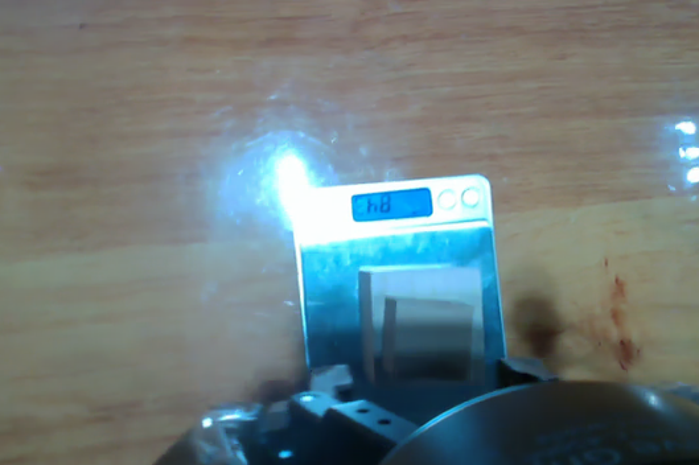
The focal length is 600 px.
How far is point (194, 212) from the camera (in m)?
0.325
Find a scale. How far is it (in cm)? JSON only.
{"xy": [394, 237], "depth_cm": 31.4}
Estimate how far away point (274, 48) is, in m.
0.330
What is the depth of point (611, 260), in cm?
33.0
